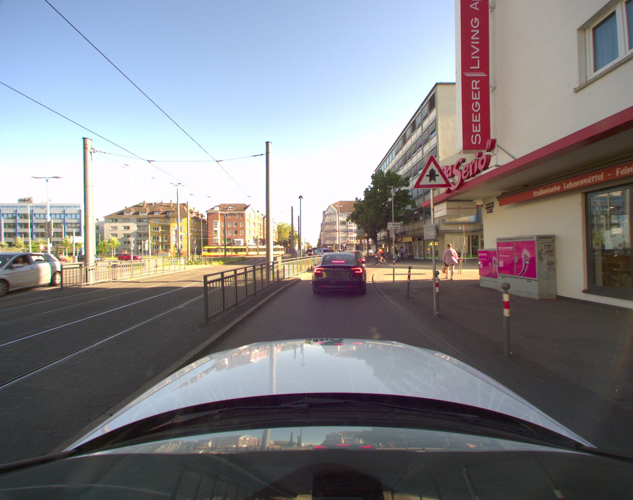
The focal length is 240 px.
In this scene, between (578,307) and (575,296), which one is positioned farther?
(575,296)

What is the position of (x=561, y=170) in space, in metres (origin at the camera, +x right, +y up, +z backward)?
(5.97, 1.91, -5.88)

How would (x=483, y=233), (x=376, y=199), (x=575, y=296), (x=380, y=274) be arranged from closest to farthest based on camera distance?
1. (x=575, y=296)
2. (x=483, y=233)
3. (x=380, y=274)
4. (x=376, y=199)

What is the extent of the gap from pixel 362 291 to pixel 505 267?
449 centimetres

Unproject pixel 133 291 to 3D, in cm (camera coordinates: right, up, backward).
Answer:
(-692, -155, -876)

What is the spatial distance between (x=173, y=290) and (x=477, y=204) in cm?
1285

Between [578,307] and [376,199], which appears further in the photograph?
[376,199]

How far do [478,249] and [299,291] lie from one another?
682 cm

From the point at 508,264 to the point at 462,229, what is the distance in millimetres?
21700

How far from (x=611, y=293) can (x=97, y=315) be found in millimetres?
11360

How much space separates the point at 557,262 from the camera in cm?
632

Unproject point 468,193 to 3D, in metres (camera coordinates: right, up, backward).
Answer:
(5.15, 1.91, -8.28)

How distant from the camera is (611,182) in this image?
5.13 metres

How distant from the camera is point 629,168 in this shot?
4.55 meters

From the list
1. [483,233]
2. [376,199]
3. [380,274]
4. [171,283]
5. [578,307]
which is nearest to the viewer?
[578,307]

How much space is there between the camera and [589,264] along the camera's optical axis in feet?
18.6

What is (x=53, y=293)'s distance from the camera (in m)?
8.23

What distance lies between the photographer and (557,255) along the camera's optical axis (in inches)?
249

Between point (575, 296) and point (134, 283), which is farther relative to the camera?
point (134, 283)

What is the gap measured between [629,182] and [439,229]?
22.9m

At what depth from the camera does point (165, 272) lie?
1566cm

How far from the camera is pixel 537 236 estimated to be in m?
6.40

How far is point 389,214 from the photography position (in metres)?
31.1
